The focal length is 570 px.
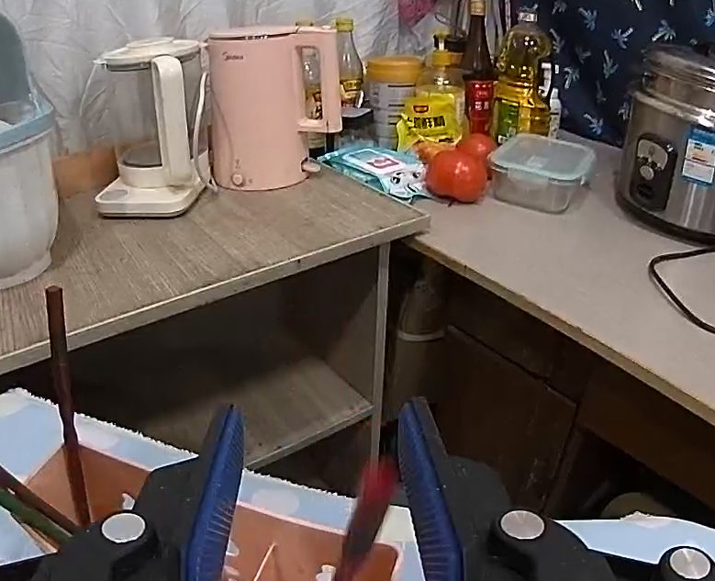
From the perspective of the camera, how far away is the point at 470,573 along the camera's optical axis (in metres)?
0.072

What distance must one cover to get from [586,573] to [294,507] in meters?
0.359

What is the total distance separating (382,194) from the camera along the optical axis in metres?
0.804

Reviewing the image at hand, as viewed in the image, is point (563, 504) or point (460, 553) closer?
point (460, 553)

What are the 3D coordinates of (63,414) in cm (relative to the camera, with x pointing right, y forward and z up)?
(-15.2, 26.5, -6.6)

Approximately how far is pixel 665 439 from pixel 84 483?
0.617 metres

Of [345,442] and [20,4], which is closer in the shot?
[20,4]

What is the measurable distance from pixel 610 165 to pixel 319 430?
74.2 centimetres

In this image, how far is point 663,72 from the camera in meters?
0.688

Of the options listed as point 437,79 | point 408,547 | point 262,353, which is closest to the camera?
point 408,547

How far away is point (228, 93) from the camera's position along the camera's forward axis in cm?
74.4

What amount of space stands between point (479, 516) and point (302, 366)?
37.34 inches

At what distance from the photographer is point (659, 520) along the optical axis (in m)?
0.364

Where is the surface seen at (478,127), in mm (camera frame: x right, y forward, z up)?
(225, 1002, 298)

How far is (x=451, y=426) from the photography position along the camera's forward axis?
1.029 meters

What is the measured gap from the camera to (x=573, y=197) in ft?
2.876

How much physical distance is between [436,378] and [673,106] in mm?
611

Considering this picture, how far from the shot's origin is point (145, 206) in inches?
28.52

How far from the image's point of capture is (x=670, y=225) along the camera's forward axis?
0.746 metres

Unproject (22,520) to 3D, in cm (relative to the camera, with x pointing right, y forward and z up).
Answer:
(-16.3, 22.8, -11.5)

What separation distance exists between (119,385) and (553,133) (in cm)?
95.6

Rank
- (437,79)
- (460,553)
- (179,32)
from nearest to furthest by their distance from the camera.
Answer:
(460,553) → (179,32) → (437,79)
